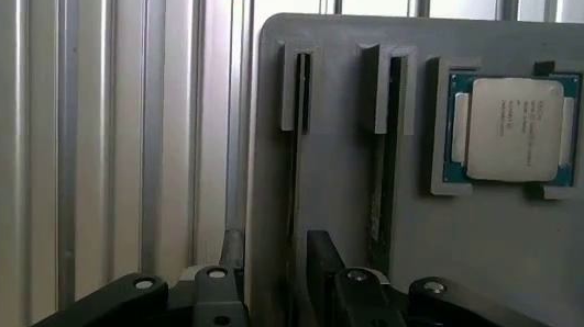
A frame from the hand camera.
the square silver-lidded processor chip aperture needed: 38 millimetres
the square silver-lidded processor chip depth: 176 millimetres
